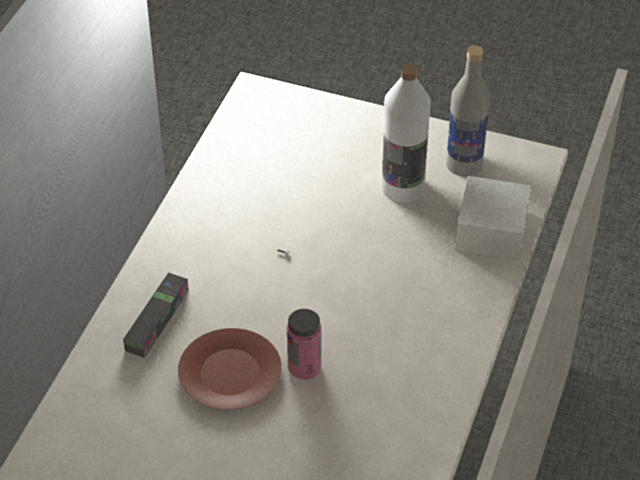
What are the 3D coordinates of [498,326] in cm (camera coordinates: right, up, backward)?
(33.2, -16.1, -277.6)

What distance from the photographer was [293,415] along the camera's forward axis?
263.7cm

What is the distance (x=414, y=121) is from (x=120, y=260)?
0.947m

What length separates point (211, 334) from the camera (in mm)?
2744

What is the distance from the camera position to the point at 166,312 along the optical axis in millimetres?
2759

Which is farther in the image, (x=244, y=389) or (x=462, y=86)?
(x=462, y=86)

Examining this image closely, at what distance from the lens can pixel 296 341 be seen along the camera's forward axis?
2610mm

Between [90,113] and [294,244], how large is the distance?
538mm

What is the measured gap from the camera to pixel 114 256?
11.270 feet

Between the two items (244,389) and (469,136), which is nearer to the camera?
(244,389)

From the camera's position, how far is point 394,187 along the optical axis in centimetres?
297.3

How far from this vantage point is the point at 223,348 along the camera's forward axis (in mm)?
2734

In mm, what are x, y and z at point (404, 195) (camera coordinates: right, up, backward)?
(169, 89, -2983)

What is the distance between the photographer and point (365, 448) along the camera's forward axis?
8.491 ft

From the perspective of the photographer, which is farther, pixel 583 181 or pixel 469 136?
pixel 469 136

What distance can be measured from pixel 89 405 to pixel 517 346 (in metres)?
1.338

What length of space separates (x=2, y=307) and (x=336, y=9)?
76.70 inches
